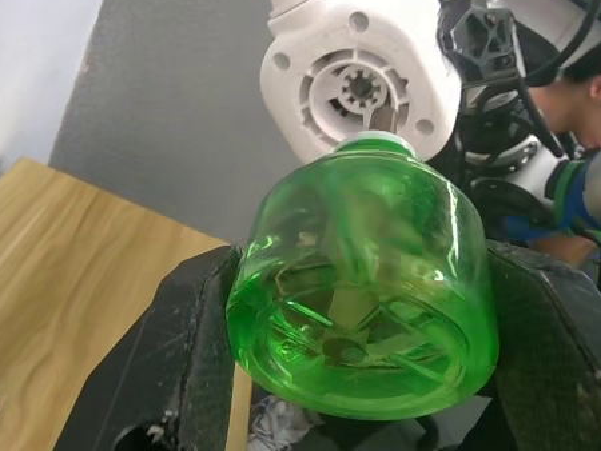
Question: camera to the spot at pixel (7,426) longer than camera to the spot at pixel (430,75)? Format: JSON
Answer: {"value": true}

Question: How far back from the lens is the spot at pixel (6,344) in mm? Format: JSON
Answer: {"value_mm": 372}

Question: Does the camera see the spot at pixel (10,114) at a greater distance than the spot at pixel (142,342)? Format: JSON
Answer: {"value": true}

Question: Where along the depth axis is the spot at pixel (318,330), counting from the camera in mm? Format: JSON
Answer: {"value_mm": 87}

